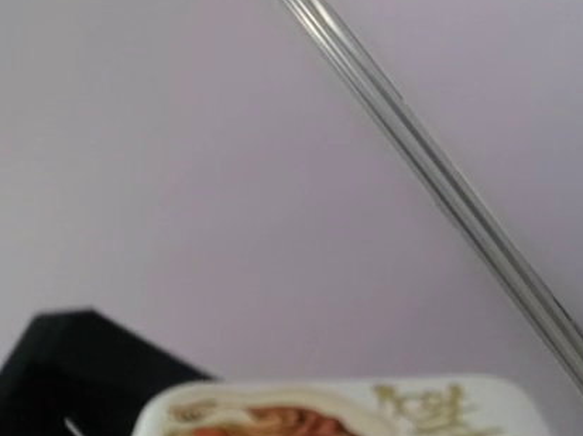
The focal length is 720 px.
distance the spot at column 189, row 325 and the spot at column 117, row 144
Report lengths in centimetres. Roughly 18.6 centimetres.
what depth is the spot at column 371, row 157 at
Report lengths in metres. Roughly 0.798 metres.
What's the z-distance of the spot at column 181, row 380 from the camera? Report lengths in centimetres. Roughly 16.3 centimetres.
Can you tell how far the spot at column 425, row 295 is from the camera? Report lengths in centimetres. Roughly 78.4 centimetres.
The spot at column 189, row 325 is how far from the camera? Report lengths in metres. Roughly 0.675 metres.
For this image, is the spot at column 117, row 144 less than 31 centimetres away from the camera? No.
